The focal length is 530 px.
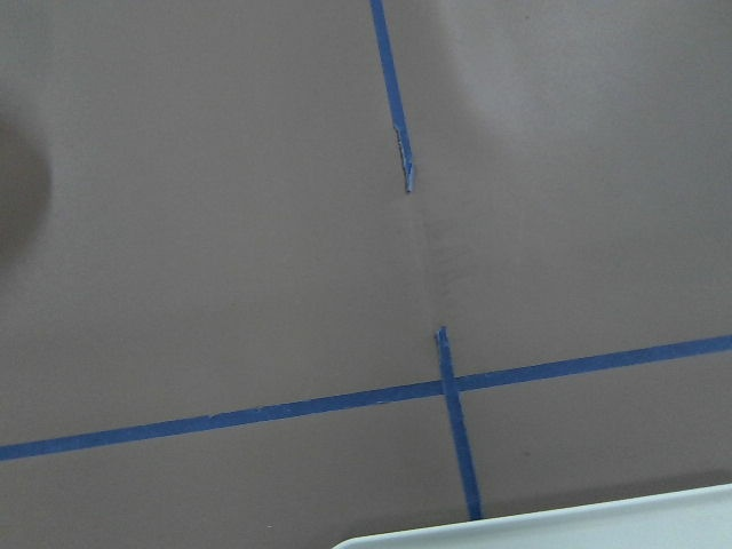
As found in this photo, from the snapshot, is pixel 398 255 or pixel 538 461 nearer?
pixel 538 461

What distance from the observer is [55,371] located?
15.18 inches

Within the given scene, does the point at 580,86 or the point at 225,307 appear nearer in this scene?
the point at 225,307

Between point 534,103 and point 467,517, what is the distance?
30.6 cm

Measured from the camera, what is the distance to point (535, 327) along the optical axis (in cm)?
37.1

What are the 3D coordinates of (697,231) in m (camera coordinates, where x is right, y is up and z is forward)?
(0.237, 0.033, 0.380)

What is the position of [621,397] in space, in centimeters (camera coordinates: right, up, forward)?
(17.1, -8.0, 35.6)

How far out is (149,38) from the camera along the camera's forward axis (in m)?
0.45

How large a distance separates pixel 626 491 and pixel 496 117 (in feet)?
0.92

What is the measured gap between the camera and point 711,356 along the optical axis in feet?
1.18

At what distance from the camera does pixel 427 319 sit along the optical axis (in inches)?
14.84

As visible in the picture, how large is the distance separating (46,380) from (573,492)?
0.37 metres

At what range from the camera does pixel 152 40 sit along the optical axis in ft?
1.48

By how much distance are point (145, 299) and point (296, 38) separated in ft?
0.80

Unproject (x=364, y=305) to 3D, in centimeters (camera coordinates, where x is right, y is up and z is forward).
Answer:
(-0.2, -2.0, 38.2)

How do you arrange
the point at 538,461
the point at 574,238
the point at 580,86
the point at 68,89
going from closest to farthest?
1. the point at 538,461
2. the point at 574,238
3. the point at 580,86
4. the point at 68,89

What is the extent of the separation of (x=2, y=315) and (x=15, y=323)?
1.3 cm

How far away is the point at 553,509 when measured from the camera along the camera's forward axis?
340mm

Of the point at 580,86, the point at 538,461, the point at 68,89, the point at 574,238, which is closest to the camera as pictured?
the point at 538,461

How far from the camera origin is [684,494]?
0.33 meters

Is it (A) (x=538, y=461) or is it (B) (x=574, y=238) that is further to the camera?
(B) (x=574, y=238)

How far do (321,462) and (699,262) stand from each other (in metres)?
0.30

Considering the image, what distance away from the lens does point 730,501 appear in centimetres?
33.2
